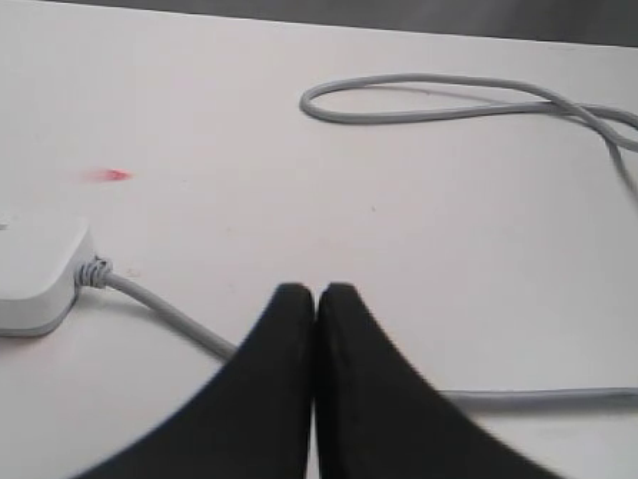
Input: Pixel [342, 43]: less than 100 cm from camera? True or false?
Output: true
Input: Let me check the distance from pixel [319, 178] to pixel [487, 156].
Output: It's about 125 mm.
